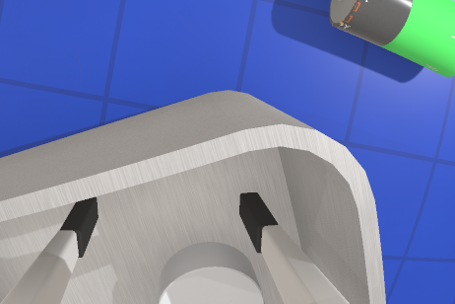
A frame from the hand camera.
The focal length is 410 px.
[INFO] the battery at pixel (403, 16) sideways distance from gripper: Right by 8.9 centimetres
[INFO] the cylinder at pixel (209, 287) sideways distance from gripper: Right by 1.6 centimetres
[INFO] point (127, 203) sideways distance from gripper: Left by 1.8 centimetres
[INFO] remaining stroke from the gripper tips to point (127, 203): 0.9 centimetres
